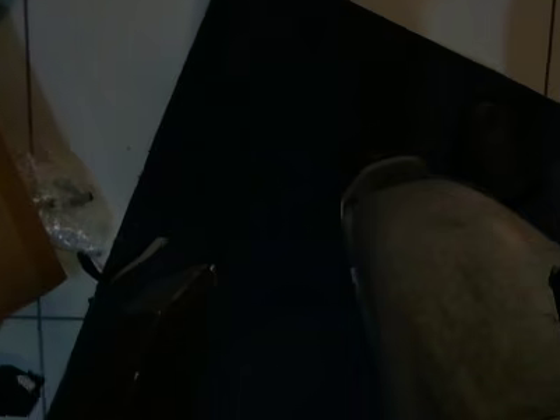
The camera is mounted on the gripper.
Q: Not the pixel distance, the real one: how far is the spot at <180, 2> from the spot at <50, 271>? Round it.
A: 30 centimetres
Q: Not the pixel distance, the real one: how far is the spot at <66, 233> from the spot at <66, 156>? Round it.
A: 8 centimetres
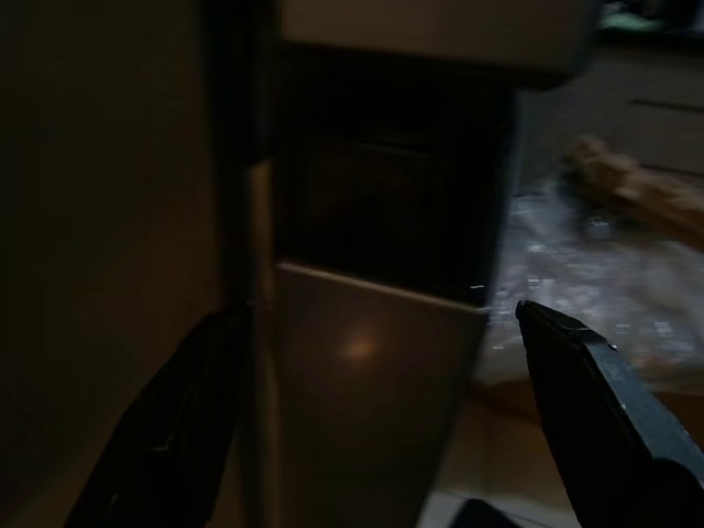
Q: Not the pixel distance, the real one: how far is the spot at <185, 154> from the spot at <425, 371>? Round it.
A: 7 centimetres
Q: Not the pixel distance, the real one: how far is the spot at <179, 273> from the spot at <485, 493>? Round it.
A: 99 centimetres
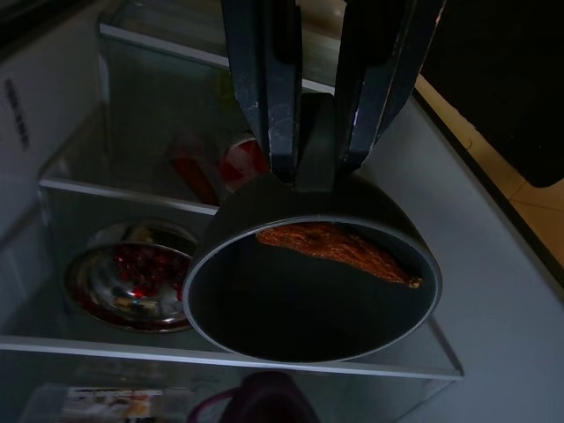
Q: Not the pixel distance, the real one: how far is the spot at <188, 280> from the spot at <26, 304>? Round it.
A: 35 centimetres
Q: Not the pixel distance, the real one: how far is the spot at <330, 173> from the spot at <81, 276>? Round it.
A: 37 centimetres
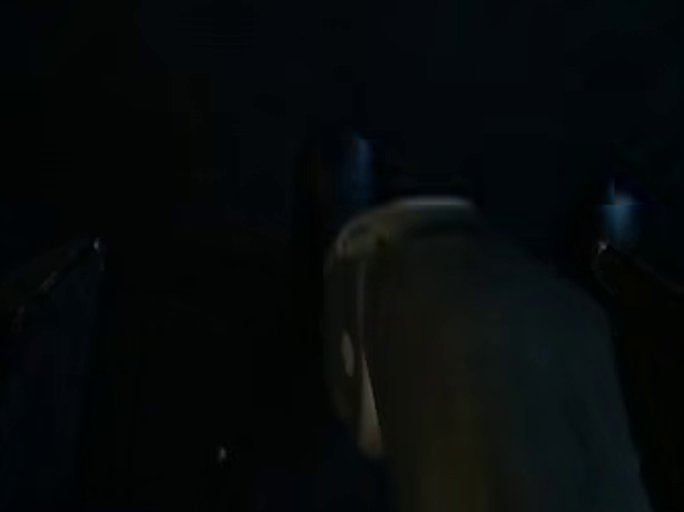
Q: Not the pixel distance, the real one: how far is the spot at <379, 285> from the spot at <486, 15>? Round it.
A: 43 centimetres
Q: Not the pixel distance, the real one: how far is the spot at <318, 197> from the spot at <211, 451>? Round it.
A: 22 centimetres
